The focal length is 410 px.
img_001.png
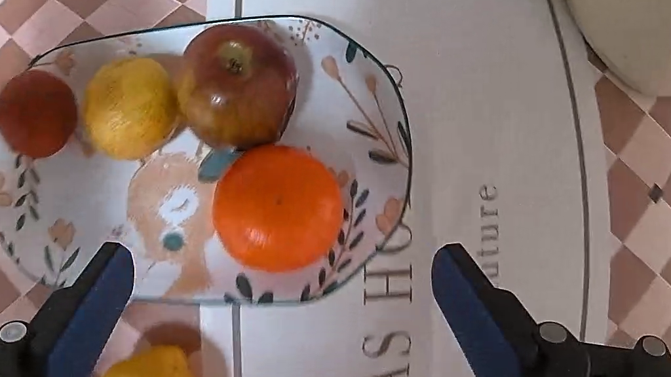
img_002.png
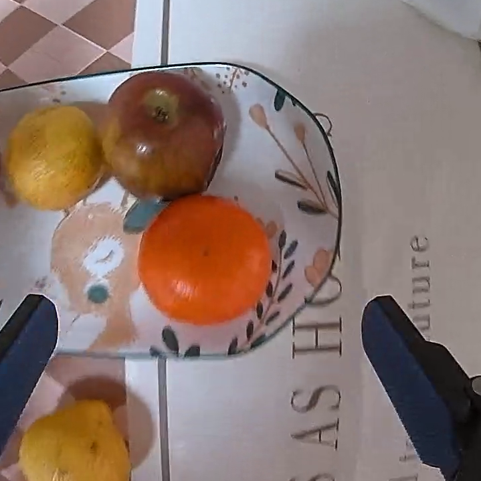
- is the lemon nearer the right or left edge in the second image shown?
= left
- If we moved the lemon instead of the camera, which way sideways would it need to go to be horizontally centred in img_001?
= right
